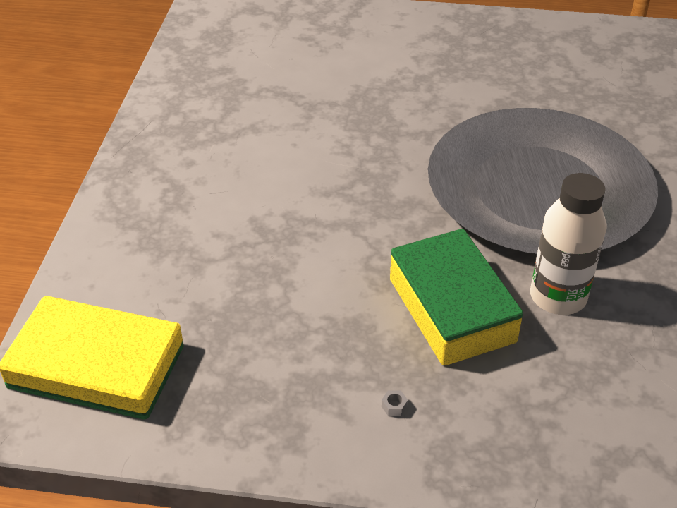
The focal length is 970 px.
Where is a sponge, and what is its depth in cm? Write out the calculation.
Pixel: (93, 357)
Endpoints: (15, 338), (170, 373)
Span in pixels = sqrt((170 - 15)^2 + (373 - 338)^2) = 159 px
Actual span: about 11.4 cm
Distance from the camera = focal length * actual span / span in pixels = 970 * 11.4 / 159 = 69.5 cm
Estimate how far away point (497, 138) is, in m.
0.891
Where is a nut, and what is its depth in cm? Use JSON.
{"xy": [394, 408], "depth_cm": 67.5}
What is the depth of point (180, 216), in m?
0.829
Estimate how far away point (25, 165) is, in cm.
195.8
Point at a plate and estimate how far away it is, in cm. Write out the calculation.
Pixel: (528, 170)
Endpoints: (429, 180), (656, 180)
Span in pixels = 656 - 429 = 227 px
Actual span: about 19.6 cm
Distance from the camera = focal length * actual span / span in pixels = 970 * 19.6 / 227 = 83.8 cm
